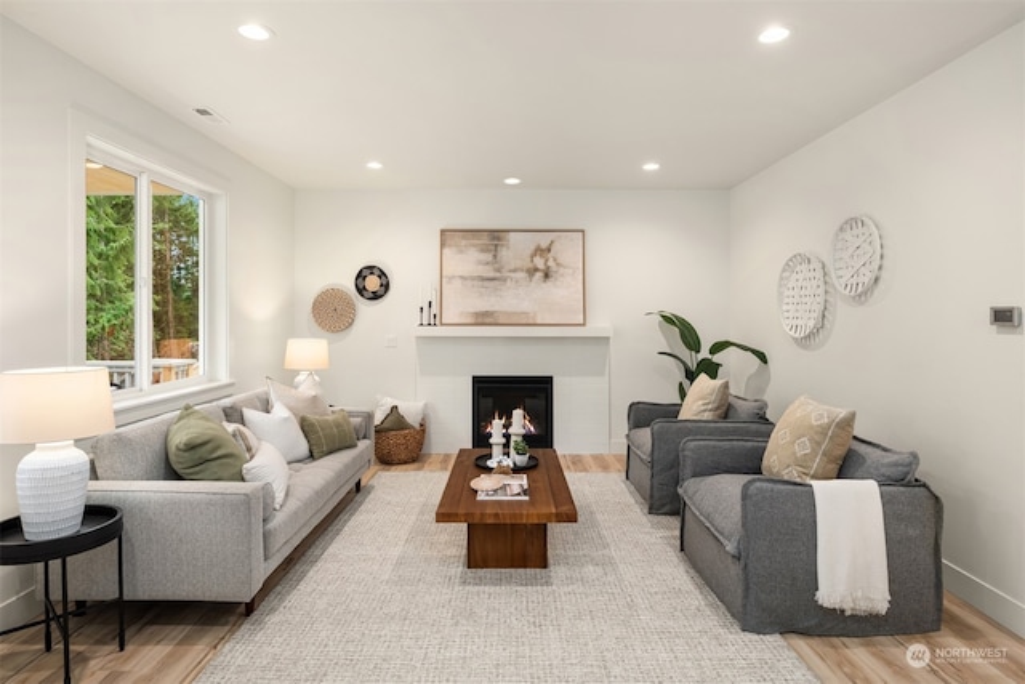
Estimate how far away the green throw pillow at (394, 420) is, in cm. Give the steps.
Edges: (374, 430), (414, 426)
Actual size ≈ 36.5 cm
Size in pixels = √((414 − 374)² + (430 − 426)²) = 40 px
Focal length ≈ 610 px
Depth = focal length × actual size / size in pixels = 610 × 36.5 / 40 = 556.6 cm
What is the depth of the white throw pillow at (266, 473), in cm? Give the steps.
Edges: (243, 465), (283, 504)
Actual size ≈ 27.8 cm
Size in pixels = √((283 − 243)² + (504 − 465)²) = 56 px
Depth = focal length × actual size / size in pixels = 610 × 27.8 / 56 = 302.8 cm
